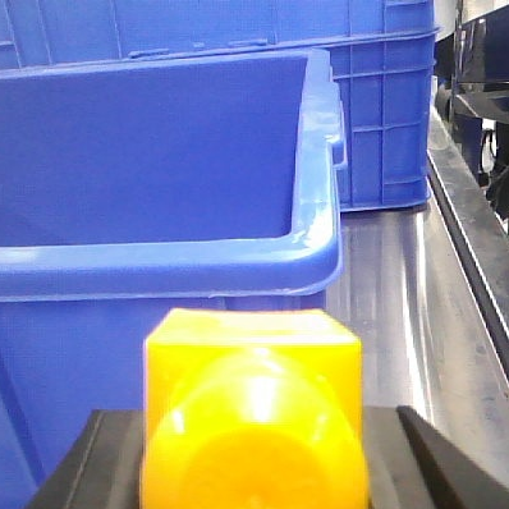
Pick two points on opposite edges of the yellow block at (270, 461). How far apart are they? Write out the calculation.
Real size: about 2.7 cm
Endpoints: (145, 461), (363, 461)
Apparent size = 363 - 145 = 218 px
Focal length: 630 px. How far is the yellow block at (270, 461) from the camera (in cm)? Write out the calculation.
Depth = focal length * real size / apparent size = 630 * 2.7 / 218 = 7.8 cm
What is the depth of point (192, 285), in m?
0.223
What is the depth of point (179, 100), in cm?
52.8
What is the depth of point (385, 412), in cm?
11.1
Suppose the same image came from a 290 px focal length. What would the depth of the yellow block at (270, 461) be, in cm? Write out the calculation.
Depth = focal length * real size / apparent size = 290 * 2.7 / 218 = 3.6 cm
